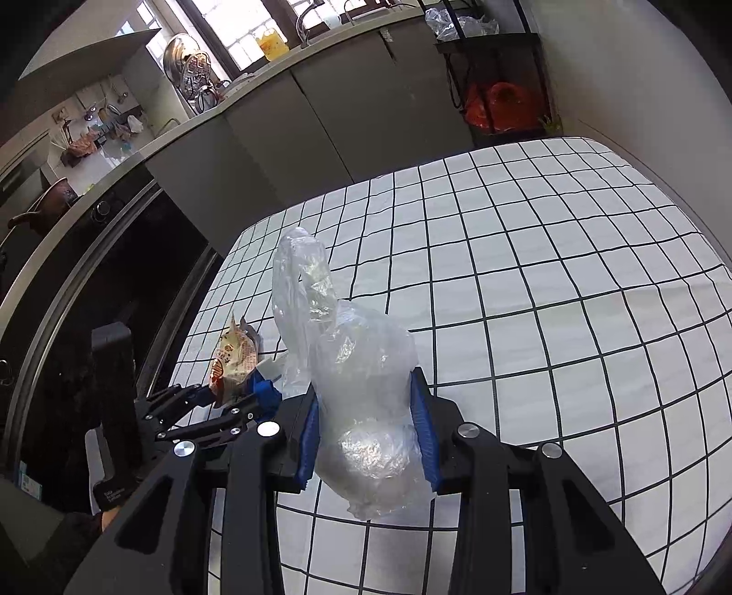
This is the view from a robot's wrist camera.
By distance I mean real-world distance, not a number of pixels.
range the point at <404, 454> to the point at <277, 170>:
1.268 metres
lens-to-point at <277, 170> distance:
1.083 metres
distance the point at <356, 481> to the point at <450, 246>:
0.222 metres
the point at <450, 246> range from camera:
0.255 metres
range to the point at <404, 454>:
0.092 metres
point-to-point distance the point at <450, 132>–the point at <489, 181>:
0.809 metres
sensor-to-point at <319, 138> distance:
0.959 metres
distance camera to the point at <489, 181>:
0.293 metres
